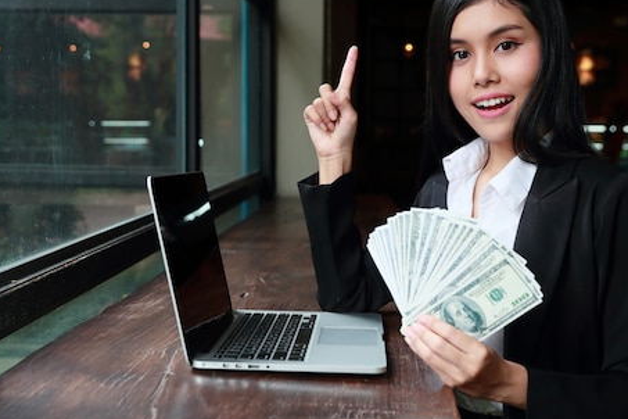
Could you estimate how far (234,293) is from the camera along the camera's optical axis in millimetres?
1691

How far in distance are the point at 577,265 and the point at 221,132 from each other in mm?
2630

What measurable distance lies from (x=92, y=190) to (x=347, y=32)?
423 cm

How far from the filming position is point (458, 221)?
3.26ft

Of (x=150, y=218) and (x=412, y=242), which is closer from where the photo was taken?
(x=412, y=242)

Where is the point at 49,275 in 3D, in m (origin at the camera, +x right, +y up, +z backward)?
(-0.47, -0.12, -1.31)

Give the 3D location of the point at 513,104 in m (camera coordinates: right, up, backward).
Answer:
(0.33, 0.17, -1.21)

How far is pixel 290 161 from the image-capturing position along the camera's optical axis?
444cm

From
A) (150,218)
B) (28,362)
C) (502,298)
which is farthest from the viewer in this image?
(150,218)

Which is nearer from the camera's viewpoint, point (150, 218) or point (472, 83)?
point (472, 83)

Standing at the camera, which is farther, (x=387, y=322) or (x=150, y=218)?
(x=150, y=218)

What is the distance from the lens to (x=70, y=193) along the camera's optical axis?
1775mm

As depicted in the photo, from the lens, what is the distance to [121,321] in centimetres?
141

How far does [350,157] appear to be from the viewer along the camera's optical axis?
143 cm

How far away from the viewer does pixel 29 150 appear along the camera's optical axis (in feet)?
4.96

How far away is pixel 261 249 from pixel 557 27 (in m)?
1.42

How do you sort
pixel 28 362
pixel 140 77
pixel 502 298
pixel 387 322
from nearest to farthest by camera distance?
pixel 502 298
pixel 28 362
pixel 387 322
pixel 140 77

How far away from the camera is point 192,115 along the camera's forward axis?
2.57 m

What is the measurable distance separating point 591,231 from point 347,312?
510 mm

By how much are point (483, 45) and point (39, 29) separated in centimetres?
95

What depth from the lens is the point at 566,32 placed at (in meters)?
1.17

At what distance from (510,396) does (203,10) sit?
2.20 m

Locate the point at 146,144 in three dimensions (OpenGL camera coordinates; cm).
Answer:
(-61, 24, -269)
